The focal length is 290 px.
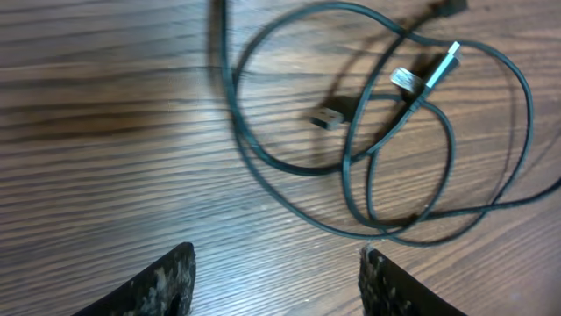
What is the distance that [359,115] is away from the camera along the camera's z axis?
164 mm

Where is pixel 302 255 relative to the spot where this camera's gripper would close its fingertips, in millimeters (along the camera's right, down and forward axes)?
(14, 29, 87)

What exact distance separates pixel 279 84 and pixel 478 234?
224mm

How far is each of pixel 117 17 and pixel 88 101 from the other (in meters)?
0.037

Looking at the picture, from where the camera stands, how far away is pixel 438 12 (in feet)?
0.556

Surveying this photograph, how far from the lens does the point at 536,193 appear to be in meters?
0.261

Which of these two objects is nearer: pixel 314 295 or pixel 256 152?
pixel 256 152

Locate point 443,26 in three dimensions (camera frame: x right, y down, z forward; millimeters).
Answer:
(100, -82, 176)

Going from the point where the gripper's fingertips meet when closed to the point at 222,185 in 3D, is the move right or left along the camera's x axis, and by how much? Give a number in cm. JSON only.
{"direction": "left", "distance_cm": 3.1}

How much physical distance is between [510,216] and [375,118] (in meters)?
0.187

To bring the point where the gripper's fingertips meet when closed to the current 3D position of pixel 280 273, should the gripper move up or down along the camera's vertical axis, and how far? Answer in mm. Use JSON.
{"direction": "down", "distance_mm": 39}

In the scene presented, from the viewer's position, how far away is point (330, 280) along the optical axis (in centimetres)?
19.6

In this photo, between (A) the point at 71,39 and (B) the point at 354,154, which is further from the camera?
(B) the point at 354,154

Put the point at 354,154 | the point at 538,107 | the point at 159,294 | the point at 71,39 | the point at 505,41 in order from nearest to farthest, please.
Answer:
the point at 159,294
the point at 71,39
the point at 354,154
the point at 505,41
the point at 538,107

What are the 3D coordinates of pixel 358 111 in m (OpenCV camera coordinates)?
(0.044, -0.027, 0.164)

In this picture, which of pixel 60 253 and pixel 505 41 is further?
pixel 505 41

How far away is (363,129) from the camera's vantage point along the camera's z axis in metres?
0.174

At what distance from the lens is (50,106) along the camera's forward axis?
0.116m

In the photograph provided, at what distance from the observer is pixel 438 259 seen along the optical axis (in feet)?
0.769

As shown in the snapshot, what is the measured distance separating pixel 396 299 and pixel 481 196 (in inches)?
8.48

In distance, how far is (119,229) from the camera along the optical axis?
0.138m

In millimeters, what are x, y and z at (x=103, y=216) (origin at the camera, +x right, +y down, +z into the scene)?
(-84, 27, 134)

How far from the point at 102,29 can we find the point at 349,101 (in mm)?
125

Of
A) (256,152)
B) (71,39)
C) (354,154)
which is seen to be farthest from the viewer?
(354,154)

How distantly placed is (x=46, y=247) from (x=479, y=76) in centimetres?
27.3

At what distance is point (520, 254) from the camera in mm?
279

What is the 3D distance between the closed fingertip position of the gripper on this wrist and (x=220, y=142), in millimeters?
71
